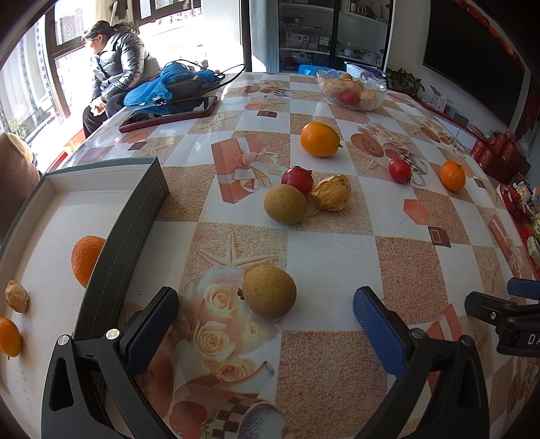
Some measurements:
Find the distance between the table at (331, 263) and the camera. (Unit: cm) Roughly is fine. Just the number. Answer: 12
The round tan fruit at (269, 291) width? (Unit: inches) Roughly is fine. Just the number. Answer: 1
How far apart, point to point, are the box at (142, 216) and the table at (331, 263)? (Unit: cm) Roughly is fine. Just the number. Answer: 13
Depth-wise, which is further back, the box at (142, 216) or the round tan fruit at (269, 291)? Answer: box
